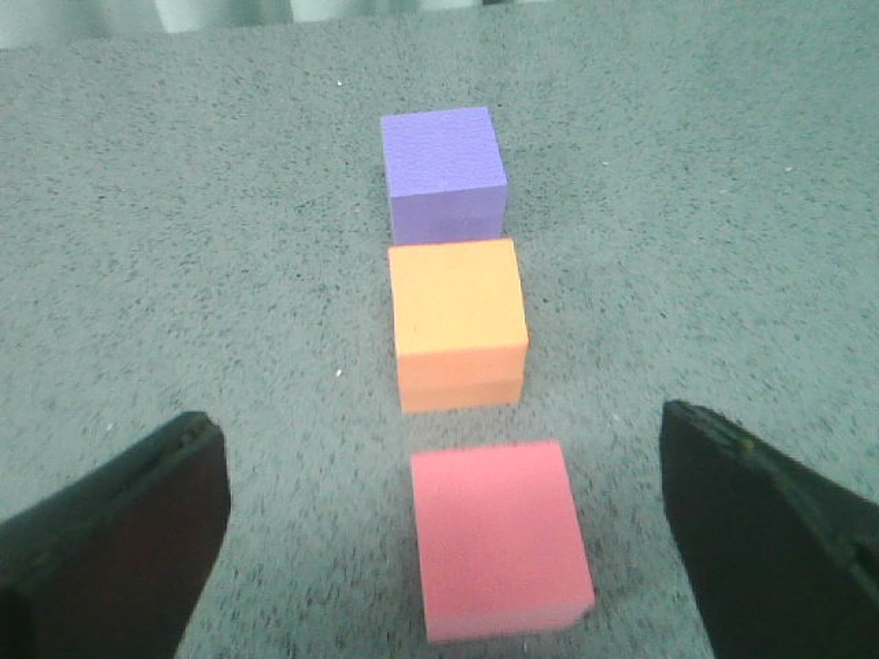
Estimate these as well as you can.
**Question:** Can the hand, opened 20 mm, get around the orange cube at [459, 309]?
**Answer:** no

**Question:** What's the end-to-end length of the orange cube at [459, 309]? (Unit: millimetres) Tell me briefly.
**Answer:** 80 mm end to end.

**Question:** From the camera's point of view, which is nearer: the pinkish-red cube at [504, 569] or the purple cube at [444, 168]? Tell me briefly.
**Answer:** The pinkish-red cube, by the look of it.

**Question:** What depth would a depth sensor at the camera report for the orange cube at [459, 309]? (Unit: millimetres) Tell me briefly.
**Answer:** I'd estimate 296 mm.

